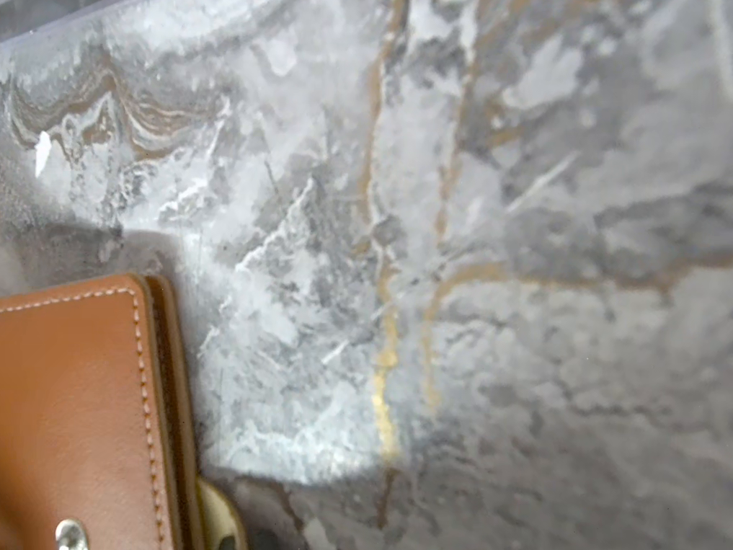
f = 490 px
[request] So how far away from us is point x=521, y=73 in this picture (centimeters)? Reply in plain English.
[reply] From the viewpoint of this photo, point x=521, y=73 is 6.8 centimeters away.
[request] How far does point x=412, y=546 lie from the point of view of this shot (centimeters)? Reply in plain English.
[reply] The distance between the lens and point x=412, y=546 is 8.1 centimeters.
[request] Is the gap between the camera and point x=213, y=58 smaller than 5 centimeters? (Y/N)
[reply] N.
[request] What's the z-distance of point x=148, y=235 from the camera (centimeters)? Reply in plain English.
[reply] In this image, the depth of point x=148, y=235 is roughly 10.2 centimeters.
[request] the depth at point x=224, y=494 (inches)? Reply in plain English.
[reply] Along the camera's viewing axis, point x=224, y=494 is 3.8 inches out.
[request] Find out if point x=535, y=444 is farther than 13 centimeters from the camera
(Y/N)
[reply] N.
